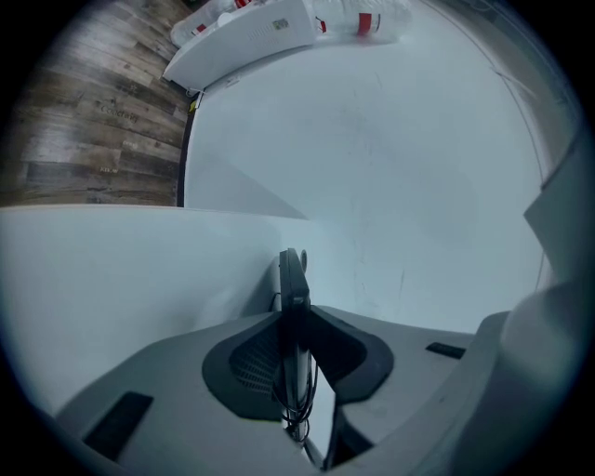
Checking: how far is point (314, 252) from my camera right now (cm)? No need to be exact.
Roughly 47 cm from the viewpoint.

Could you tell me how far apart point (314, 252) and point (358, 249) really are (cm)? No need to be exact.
About 14 cm.

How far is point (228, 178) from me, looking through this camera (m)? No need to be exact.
Approximately 0.55 m.

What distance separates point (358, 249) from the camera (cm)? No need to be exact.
It's roughly 43 cm from the lens.

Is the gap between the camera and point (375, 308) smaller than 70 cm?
Yes.

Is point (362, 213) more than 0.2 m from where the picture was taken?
Yes.

